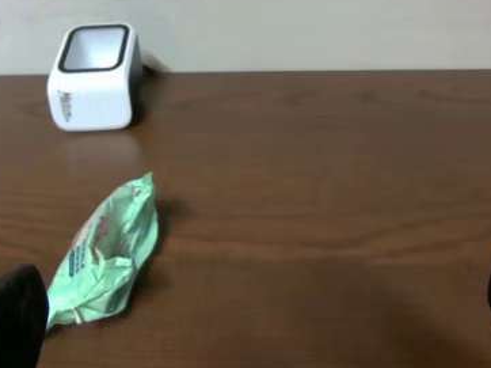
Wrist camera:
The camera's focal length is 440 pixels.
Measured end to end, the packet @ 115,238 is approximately 11 centimetres.
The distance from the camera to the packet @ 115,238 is 29 centimetres.
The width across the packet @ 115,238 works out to 5 centimetres.
